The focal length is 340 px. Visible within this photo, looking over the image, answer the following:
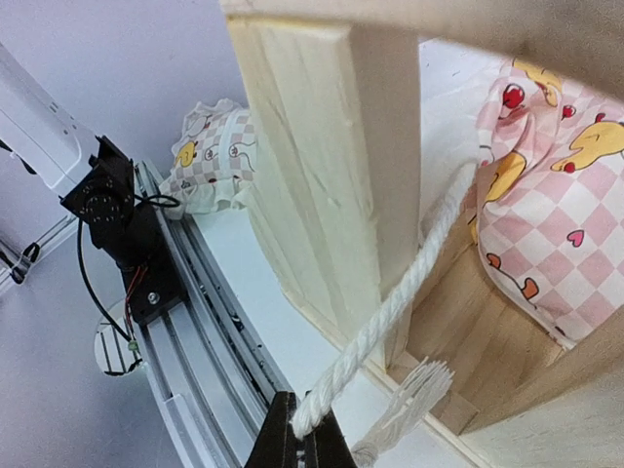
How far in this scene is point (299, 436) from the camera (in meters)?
0.071

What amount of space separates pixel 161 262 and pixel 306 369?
0.682 feet

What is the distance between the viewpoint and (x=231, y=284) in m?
0.353

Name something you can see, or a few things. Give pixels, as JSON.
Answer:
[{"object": "white twisted tie string", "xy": [390, 303]}]

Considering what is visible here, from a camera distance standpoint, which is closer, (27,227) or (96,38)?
(96,38)

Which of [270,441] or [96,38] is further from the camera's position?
[96,38]

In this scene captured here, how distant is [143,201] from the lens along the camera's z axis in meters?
0.438

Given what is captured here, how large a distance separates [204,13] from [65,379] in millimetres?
533

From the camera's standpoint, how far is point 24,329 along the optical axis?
369 mm

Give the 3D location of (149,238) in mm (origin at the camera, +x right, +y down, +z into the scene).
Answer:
(-182, 4, 364)

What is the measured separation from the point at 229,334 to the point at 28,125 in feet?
0.889

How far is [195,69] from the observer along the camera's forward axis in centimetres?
46.1

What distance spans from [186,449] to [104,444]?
0.341 feet

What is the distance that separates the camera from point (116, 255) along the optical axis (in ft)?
1.116

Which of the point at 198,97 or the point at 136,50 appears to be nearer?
the point at 136,50

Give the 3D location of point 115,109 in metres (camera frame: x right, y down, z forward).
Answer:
(-0.288, -0.190, 0.430)

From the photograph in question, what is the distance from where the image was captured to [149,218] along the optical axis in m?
0.419

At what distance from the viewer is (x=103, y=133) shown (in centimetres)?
44.2
